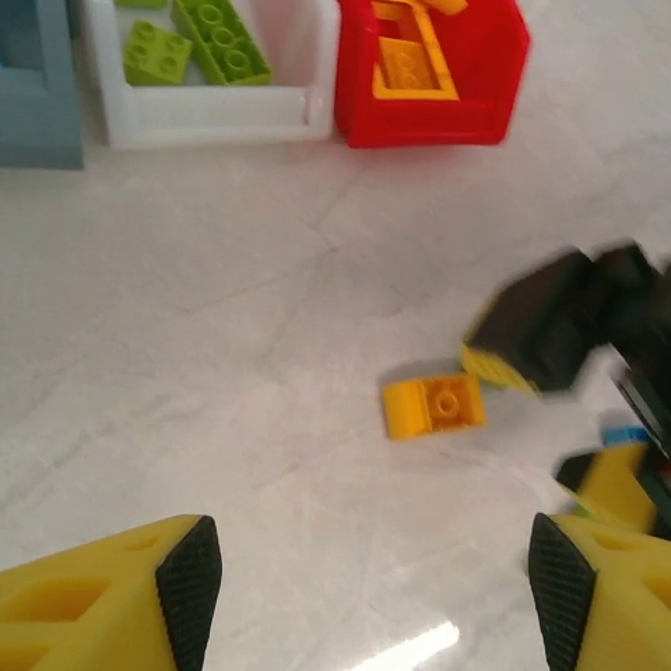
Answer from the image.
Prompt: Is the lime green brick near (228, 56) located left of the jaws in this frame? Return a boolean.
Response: True

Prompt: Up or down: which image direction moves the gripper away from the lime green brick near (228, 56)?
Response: down

